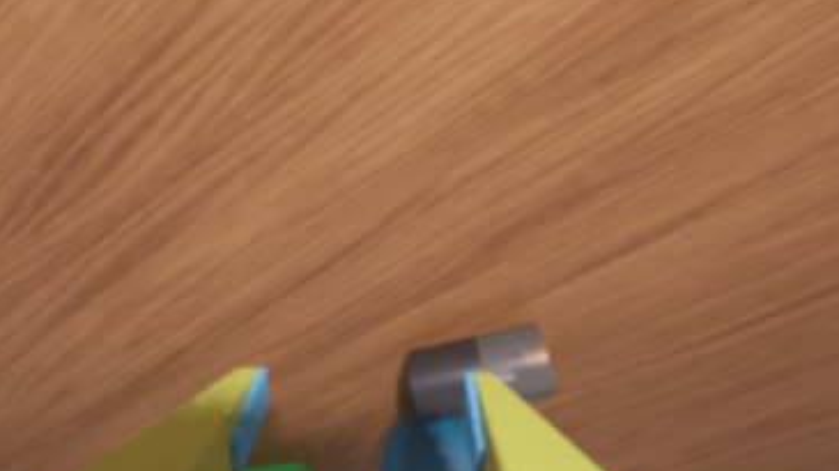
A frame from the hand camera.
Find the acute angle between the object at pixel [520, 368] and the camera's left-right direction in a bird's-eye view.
14°
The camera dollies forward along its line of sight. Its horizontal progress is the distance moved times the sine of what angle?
45°
